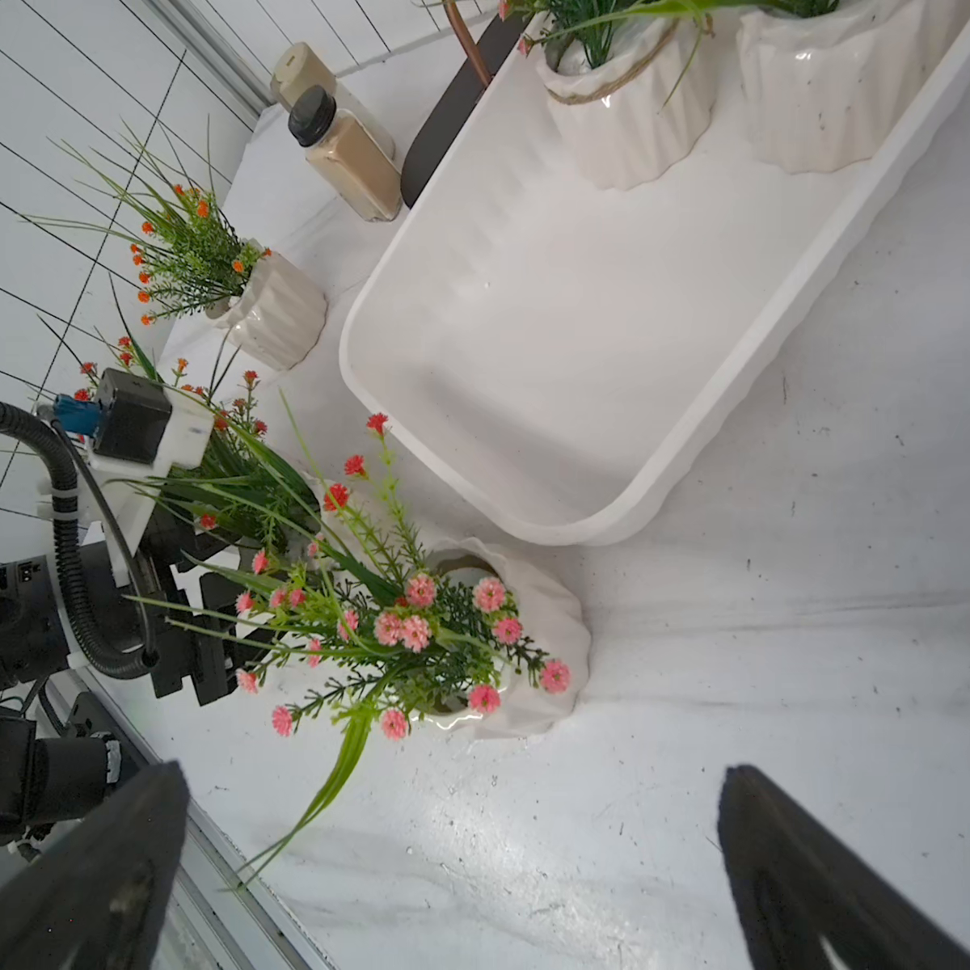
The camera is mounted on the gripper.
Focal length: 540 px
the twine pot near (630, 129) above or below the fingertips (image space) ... above
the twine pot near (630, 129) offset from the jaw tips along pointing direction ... 317 mm
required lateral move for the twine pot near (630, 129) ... right
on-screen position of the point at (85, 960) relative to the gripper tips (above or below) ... below
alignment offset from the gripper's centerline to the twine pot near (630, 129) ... right by 104 mm, then up by 120 mm
